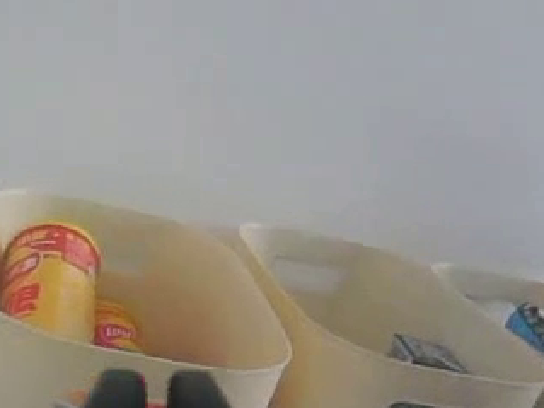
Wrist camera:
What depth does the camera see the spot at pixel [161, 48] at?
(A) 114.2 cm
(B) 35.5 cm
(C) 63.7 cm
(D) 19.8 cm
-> C
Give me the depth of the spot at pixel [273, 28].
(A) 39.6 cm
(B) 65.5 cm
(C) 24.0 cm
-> B
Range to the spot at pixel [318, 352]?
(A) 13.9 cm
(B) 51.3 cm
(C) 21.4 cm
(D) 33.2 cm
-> B
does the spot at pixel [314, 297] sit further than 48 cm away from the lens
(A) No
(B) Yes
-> B
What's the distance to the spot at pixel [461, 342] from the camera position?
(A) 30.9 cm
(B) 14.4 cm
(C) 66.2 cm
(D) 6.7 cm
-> C
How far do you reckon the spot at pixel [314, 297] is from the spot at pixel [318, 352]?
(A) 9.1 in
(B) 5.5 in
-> A
